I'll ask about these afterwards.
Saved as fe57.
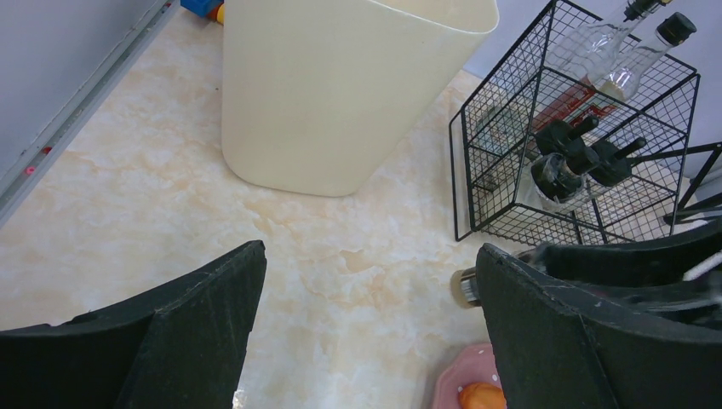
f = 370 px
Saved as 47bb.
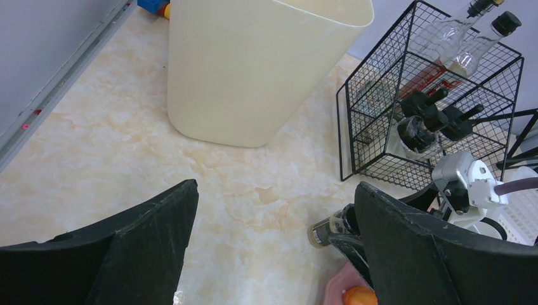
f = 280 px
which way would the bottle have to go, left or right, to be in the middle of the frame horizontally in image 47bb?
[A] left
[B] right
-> [A] left
